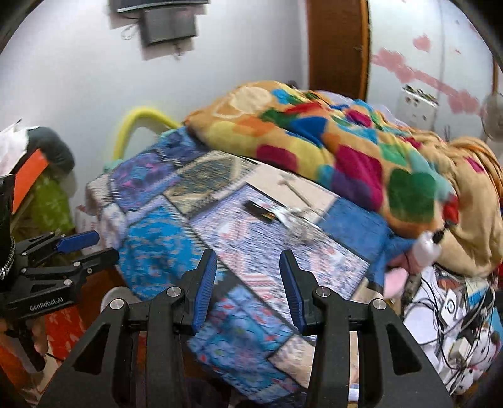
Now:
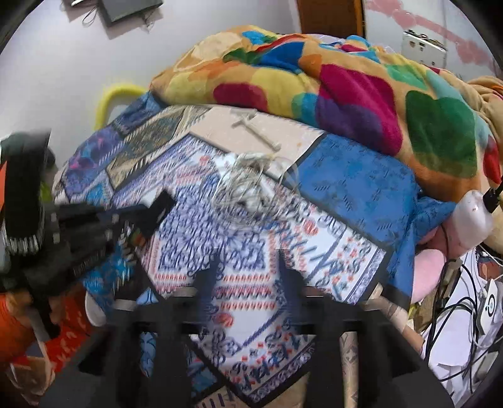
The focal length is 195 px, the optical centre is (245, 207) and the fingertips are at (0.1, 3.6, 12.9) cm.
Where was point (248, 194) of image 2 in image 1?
[299, 232]
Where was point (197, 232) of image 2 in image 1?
[272, 251]
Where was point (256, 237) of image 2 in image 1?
[304, 254]
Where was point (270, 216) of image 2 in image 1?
[311, 244]
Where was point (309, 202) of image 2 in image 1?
[330, 238]
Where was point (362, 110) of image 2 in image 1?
[361, 183]
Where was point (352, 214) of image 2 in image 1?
[352, 244]
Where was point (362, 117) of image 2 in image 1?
[361, 187]
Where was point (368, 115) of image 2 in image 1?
[364, 186]
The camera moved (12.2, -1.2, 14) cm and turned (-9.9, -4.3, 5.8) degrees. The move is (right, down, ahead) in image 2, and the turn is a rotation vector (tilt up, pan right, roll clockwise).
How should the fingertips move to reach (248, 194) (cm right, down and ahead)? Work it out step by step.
Same point in image 1: (299, 232)
Lens distortion: small
With the camera's turn undone = (299, 232) rotated by (9.9, 4.3, -5.8) degrees = (315, 192)
Shift in x = 315 - 248 = 67 px
Pixels from centre = 315 - 245 = 70 px
Depth = (focal length * move right - pixels from centre * move ahead) / shift = (195 * 12.2 - 70 * 14) / 67 = (2379 - 980) / 67 = 1399 / 67 = 20.9 cm
Right of the camera = (x - centre x) * depth / focal length = (248 - 245) * 20.9 / 195 = 0.3 cm
Down from the camera = (y - centre y) * depth / focal length = (194 - 207) * 20.9 / 195 = -1.4 cm
Offset = (right, down, depth) - fingertips = (0.3, -1.4, 20.9) - (0.1, 3.6, 12.9) = (0.2, -5.0, 8.0) cm
Would closing now pinch that exact spot? no
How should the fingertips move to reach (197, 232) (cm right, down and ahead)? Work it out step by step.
Same point in image 1: (272, 251)
Lens distortion: small
With the camera's turn undone = (272, 251) rotated by (9.9, 4.3, -5.8) degrees = (289, 213)
Shift in x = 289 - 197 = 92 px
Pixels from centre = 289 - 245 = 44 px
Depth = (focal length * move right - pixels from centre * move ahead) / shift = (195 * 12.2 - 44 * 14) / 92 = (2379 - 616) / 92 = 1763 / 92 = 19.2 cm
Right of the camera = (x - centre x) * depth / focal length = (197 - 245) * 19.2 / 195 = -4.7 cm
Down from the camera = (y - centre y) * depth / focal length = (232 - 207) * 19.2 / 195 = 2.5 cm
Offset = (right, down, depth) - fingertips = (-4.7, 2.5, 19.2) - (0.1, 3.6, 12.9) = (-4.8, -1.1, 6.3) cm
Would closing now pinch that exact spot? no
